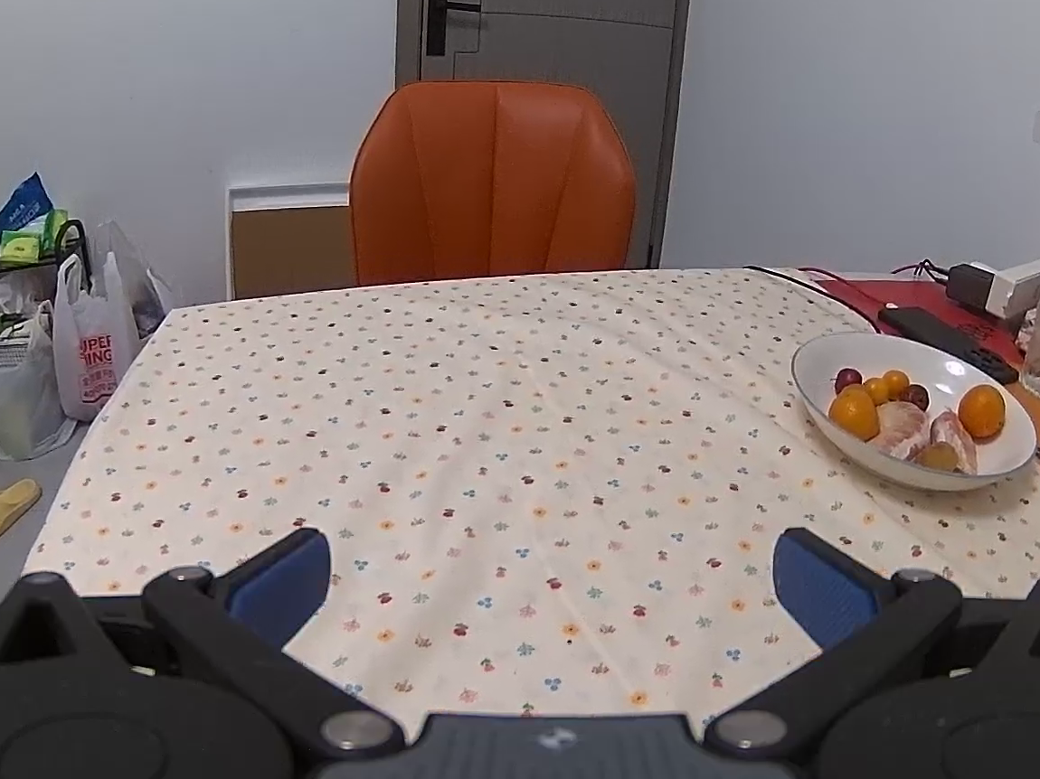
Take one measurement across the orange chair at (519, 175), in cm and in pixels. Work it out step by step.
Real span ≈ 47.8 cm
Edges: (348, 186), (632, 168)
Span in the image = √((632 − 348)² + (186 − 168)²) = 285 px
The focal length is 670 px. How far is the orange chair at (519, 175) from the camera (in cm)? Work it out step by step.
Distance from the camera = focal length × real span / span in the image = 670 × 47.8 / 285 = 112.4 cm
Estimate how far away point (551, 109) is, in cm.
113.6
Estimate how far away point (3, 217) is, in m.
1.452
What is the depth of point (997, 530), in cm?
38.3
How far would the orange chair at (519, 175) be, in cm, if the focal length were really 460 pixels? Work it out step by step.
Distance from the camera = focal length × real span / span in the image = 460 × 47.8 / 285 = 77.2 cm
